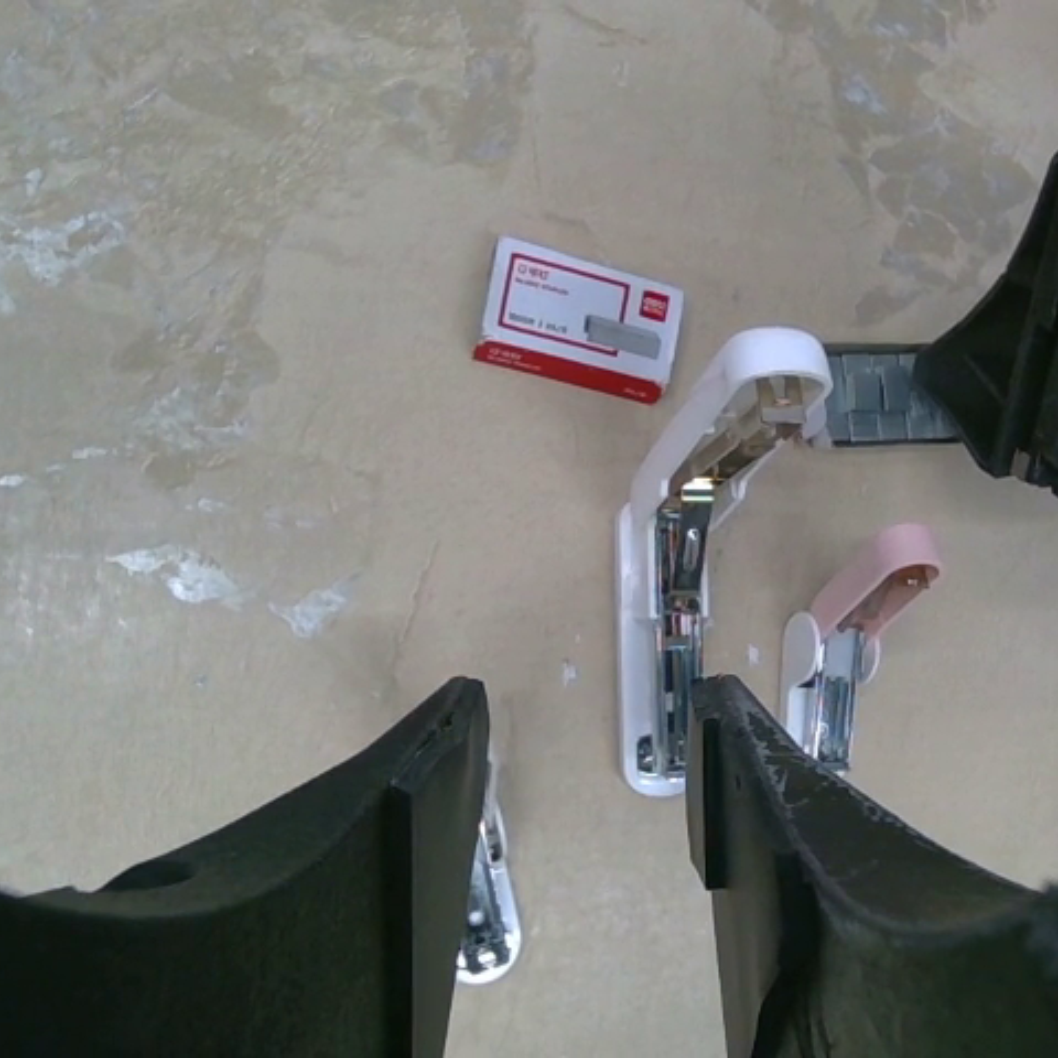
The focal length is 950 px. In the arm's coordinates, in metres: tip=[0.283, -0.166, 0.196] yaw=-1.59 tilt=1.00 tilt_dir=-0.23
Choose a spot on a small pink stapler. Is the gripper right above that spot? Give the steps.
Small pink stapler: at (832, 633)
Spot straight below the gripper: (452, 678)
Offset right in the image: about 0.131 m
Offset up in the image: about 0.017 m
Image right, in the arm's axes = (cos(yaw), sin(yaw)) = (cos(-1.59), sin(-1.59)) = (-0.019, -1.000)
Image up, in the arm's axes = (-sin(yaw), cos(yaw)) = (1.000, -0.019)
Move = offset right * image right + offset up * image up = 0.131 * (-0.019, -1.000) + 0.017 * (1.000, -0.019) = (0.015, -0.131) m
New position = tip + move = (0.283, -0.166) + (0.015, -0.131) = (0.298, -0.297) m
Length of the move = sqrt(0.015^2 + (-0.131)^2) = 0.132 m
Lined up (within 0.02 m)? 0.132 >= 0.02, so no
